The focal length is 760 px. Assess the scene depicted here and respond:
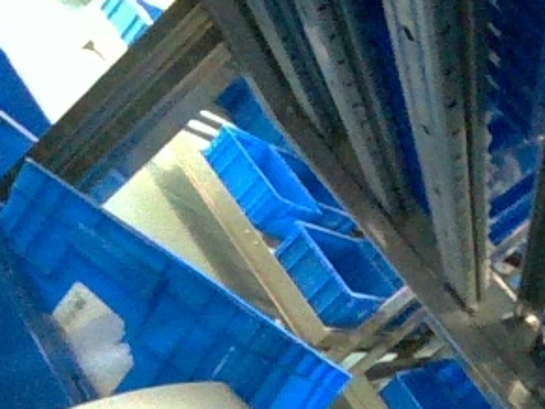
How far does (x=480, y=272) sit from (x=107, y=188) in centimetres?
44.1

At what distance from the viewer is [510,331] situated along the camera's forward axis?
0.802 m

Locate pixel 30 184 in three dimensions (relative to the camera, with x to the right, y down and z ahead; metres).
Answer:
(-0.223, -0.017, 0.716)

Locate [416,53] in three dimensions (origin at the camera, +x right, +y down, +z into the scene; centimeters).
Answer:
(7.6, -7.8, 40.6)

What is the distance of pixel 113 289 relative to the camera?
28.15 inches

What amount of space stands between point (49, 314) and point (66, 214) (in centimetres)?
10.6

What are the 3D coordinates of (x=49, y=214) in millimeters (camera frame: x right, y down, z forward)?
(-209, 11, 724)

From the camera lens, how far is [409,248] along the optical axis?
0.831 m

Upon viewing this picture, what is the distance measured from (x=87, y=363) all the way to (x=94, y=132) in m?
0.288

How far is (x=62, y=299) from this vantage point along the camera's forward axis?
70.1 cm

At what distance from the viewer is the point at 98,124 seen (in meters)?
0.865

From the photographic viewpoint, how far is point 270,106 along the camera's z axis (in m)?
0.910

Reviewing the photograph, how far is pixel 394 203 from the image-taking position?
0.846 m

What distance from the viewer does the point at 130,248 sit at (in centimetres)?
70.9

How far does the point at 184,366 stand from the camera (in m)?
0.697
